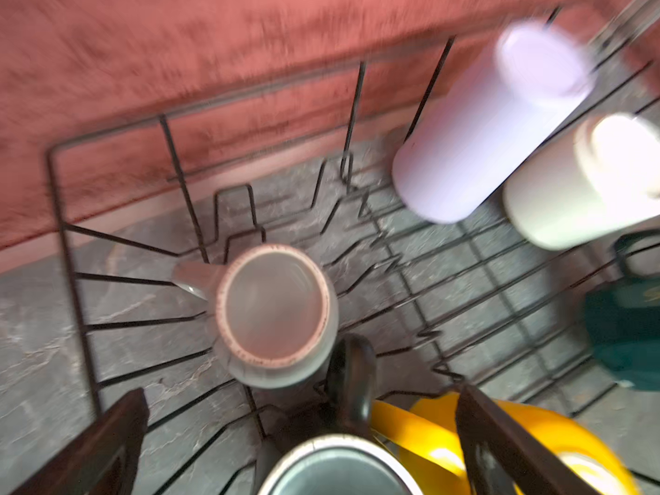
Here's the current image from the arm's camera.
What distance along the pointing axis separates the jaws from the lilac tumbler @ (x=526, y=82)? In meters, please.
About 0.131 m, forward only.
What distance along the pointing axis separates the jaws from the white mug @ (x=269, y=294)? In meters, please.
About 0.058 m, forward only.
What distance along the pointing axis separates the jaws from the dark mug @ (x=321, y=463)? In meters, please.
About 0.014 m, forward only.
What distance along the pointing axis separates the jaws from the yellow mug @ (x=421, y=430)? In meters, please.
About 0.035 m, forward only.
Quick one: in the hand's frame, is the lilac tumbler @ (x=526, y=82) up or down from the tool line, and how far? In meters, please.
The gripper should go 0.076 m up.
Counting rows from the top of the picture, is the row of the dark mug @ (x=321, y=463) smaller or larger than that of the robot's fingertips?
The row number is larger for the dark mug @ (x=321, y=463).
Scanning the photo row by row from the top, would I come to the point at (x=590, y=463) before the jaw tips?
No.
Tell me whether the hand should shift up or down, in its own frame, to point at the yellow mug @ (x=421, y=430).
You'd move down.
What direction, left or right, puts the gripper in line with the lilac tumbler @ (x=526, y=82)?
Right for the lilac tumbler @ (x=526, y=82).
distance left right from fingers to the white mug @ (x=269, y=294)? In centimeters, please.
Best guess: 1.4 cm left.
